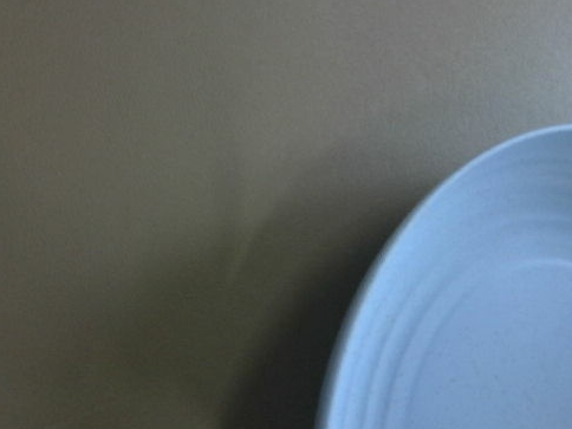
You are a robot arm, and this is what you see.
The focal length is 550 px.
Estimate how far from the lens pixel 86,232 is. Roughly is fine.

about 16 centimetres

I need to know: is pixel 303,194 over 39 centimetres from the camera? Answer yes or no.

no

Check whether the distance from the camera to pixel 541,369 exceeds 40 centimetres. Answer yes or no.

no

Is pixel 300,56 nearer to the camera than pixel 496,67, or the other way round?

pixel 300,56

Pixel 231,24 — depth? Roughly is fine.

about 18 centimetres

